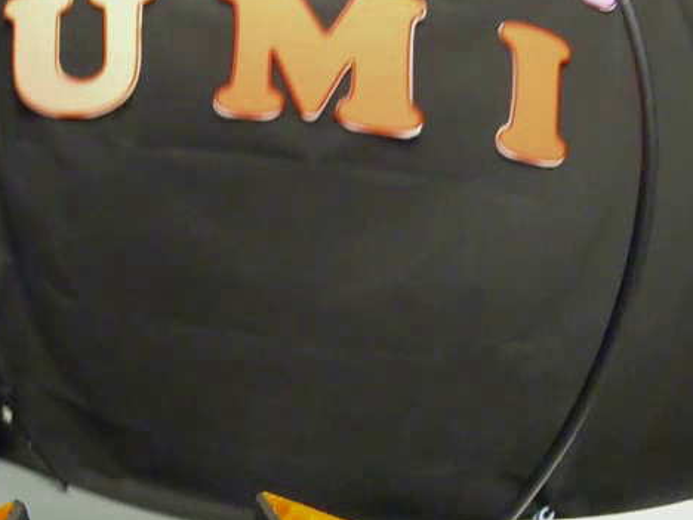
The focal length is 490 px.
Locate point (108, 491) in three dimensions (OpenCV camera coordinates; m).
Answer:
(-0.515, 0.640, 0.908)

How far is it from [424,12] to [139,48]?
0.576m

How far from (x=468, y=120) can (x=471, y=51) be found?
161 millimetres

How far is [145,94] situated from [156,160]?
157mm

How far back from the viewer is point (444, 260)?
0.918m

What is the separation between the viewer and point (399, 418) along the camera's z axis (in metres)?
0.983

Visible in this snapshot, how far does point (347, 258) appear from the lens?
908 mm

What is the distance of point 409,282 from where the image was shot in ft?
3.026

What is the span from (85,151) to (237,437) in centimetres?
78.0

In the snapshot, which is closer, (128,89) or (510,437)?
(128,89)

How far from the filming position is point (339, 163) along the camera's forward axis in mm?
872

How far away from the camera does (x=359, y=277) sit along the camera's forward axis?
36.01 inches

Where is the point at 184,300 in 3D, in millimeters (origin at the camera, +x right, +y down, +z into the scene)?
(-323, 91, 905)

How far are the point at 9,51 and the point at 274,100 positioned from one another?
0.613 metres

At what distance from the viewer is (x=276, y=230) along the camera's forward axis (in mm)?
889

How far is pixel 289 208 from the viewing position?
2.893ft

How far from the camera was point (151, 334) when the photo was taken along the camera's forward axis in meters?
0.915

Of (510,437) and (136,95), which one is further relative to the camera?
(510,437)

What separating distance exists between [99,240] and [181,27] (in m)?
0.535

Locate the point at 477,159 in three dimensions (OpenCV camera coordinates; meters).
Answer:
(0.268, -0.211, 0.882)
